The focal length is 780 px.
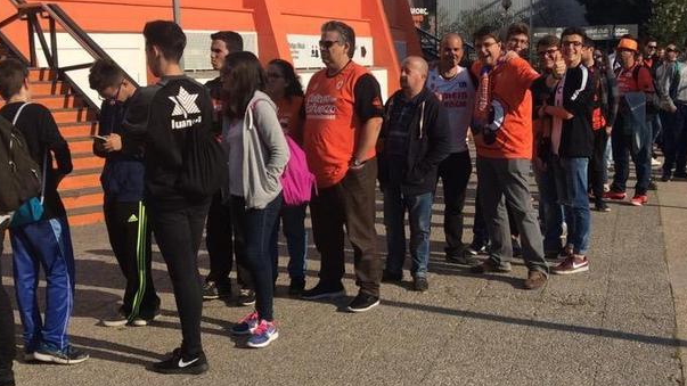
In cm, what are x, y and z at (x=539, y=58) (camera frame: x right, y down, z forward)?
(166, -114, 658)

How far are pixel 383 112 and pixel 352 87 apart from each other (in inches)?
13.6

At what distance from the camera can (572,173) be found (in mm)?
6074

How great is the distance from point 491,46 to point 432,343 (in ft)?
8.89

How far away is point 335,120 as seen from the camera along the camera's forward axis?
5.16 meters

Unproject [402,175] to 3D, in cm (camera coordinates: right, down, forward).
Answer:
(43, -12, 558)

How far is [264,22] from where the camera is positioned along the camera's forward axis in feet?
58.9

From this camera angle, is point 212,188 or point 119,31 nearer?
point 212,188

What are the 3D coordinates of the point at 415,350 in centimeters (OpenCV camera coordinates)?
(41, 90, 446)

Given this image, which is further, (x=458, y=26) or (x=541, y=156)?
(x=458, y=26)

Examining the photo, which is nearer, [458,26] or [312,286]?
[312,286]

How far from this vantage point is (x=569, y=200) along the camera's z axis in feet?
20.1

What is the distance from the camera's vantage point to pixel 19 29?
1224 centimetres

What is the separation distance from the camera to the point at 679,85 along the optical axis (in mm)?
10457

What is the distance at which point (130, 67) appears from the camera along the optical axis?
14792 mm

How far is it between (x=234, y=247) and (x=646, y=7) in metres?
57.8

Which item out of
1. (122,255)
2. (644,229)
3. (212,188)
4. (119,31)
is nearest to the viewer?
(212,188)

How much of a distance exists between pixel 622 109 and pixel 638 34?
166 feet

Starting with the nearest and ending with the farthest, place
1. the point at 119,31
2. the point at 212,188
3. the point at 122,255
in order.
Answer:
the point at 212,188 → the point at 122,255 → the point at 119,31

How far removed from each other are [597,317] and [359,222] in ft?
5.48

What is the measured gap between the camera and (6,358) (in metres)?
3.90

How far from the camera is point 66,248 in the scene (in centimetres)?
443

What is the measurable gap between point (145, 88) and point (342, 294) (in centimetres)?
232
